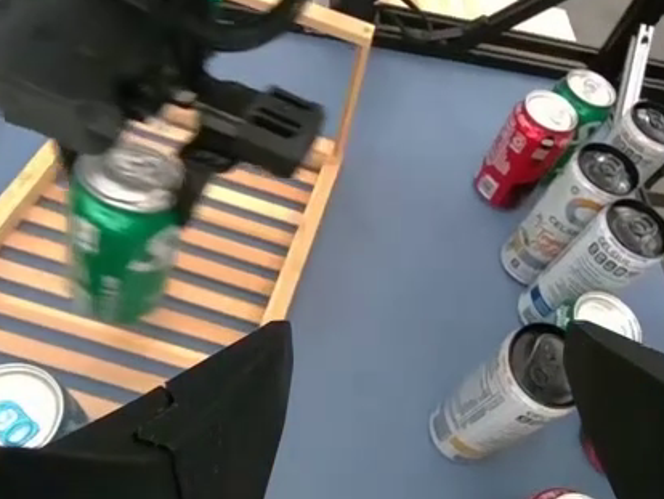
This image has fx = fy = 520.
Query: to reach the wooden slats at pixel column 251, row 201 do the jaws go right? Answer in JSON.
Result: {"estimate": false}
Query: How far should the end effector advance along its axis to be level with the wooden slats at pixel column 251, row 201 in m? Answer in JSON.
Result: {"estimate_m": 0.39}
